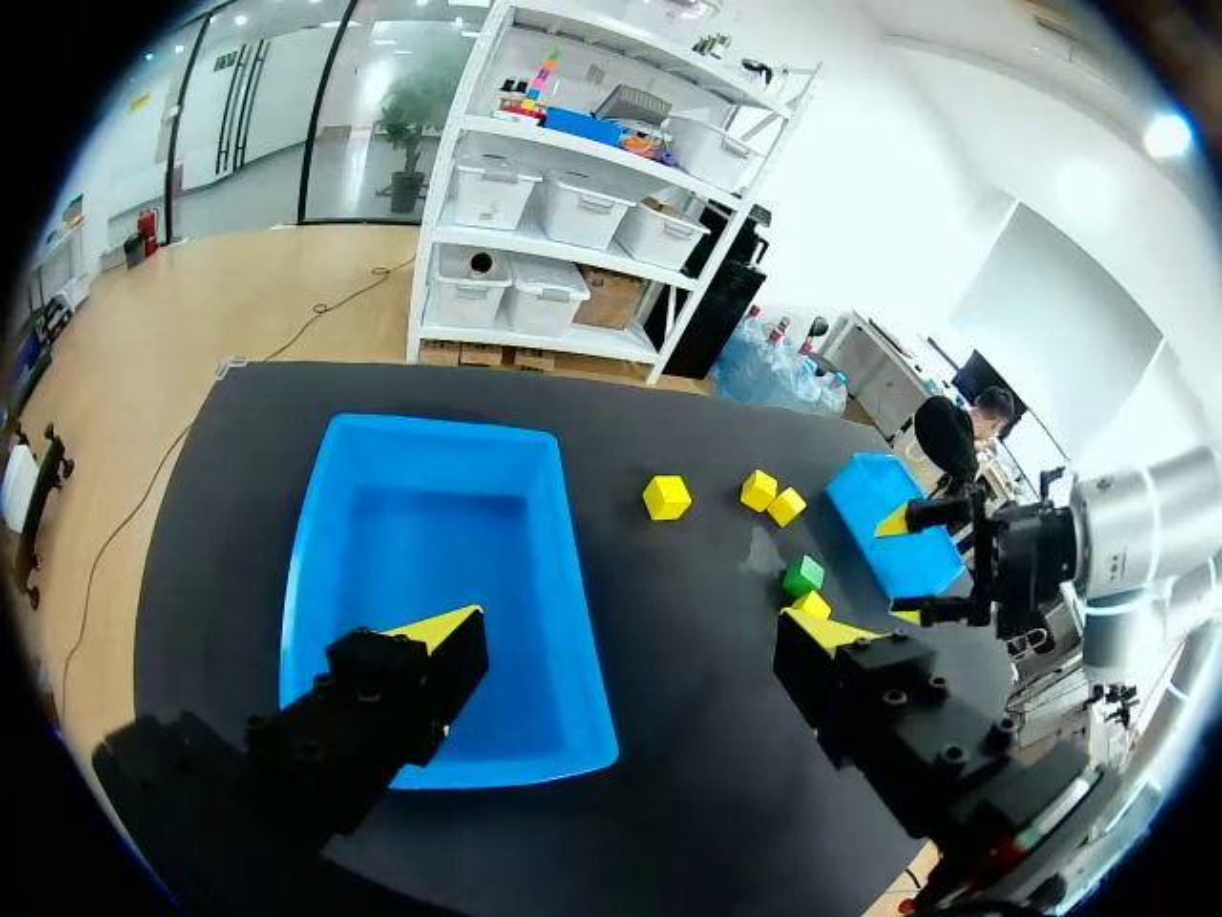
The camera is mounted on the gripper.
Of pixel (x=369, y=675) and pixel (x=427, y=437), pixel (x=369, y=675) is higher.
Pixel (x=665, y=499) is 27 mm above the table.
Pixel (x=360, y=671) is 189 mm above the table.
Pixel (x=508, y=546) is 0 mm above the table.
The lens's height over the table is 275 mm.
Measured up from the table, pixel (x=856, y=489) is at 47 mm.
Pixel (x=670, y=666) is 0 mm above the table.
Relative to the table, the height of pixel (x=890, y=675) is 228 mm.
